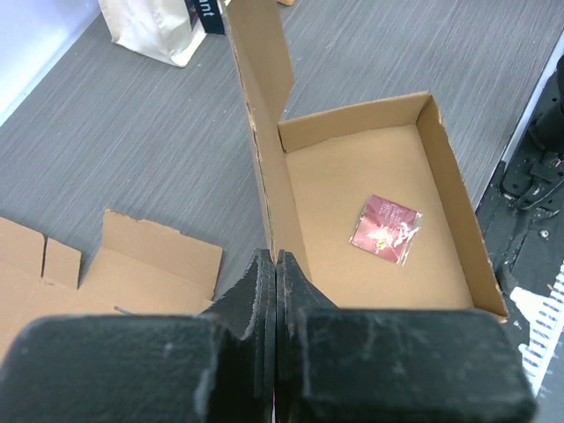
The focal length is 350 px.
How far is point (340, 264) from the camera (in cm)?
41.5
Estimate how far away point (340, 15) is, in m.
0.550
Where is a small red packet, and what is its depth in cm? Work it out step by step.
Location: (389, 225)
Endpoints: (360, 218), (411, 239)
Size in pixels = √((411 - 360)² + (239 - 218)²) = 55 px
Real size ≈ 6.6 cm
Distance = focal length · real size / size in pixels = 350 · 6.6 / 55 = 42.0 cm
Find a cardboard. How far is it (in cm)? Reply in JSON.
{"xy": [147, 269], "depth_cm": 45.3}
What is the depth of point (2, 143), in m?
0.551
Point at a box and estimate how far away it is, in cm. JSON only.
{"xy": [320, 162], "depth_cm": 44.9}
